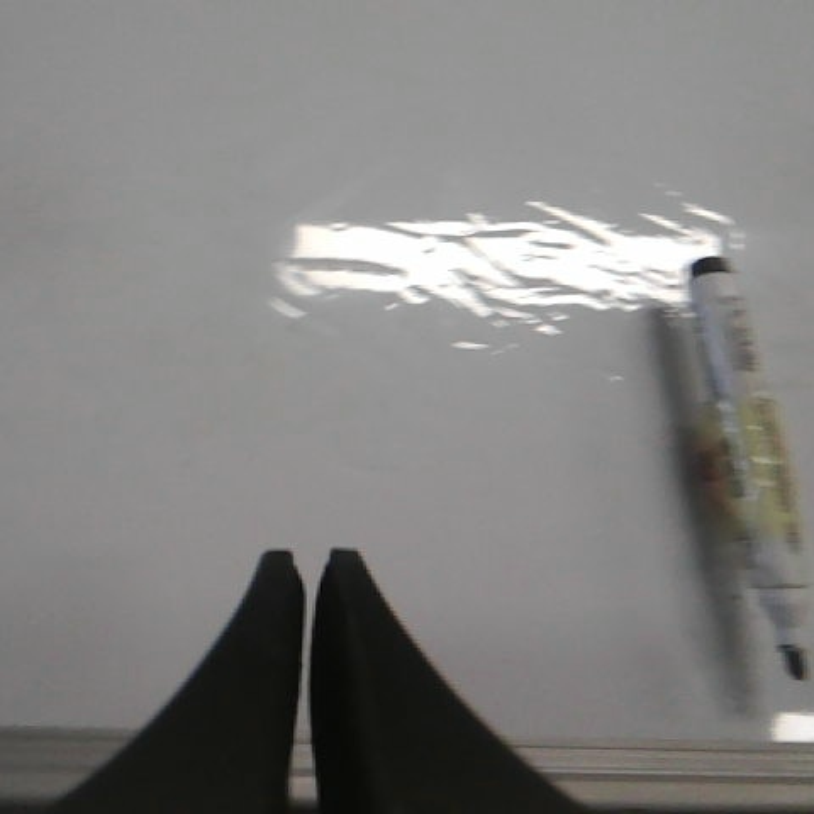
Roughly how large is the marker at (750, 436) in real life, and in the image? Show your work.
Real size ≈ 12.9 cm
Opposite edges: (713, 258), (801, 679)
Size in pixels = √((801 - 713)² + (679 - 258)²) = 430 px
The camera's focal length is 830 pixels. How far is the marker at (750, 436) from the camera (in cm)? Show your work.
Depth = focal length × real size / size in pixels = 830 × 12.9 / 430 = 24.9 cm
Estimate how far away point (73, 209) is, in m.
0.264
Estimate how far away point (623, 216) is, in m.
0.289
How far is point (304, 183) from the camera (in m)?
0.276
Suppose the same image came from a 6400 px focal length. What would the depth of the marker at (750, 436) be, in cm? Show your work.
Depth = focal length × real size / size in pixels = 6400 × 12.9 / 430 = 192.0 cm
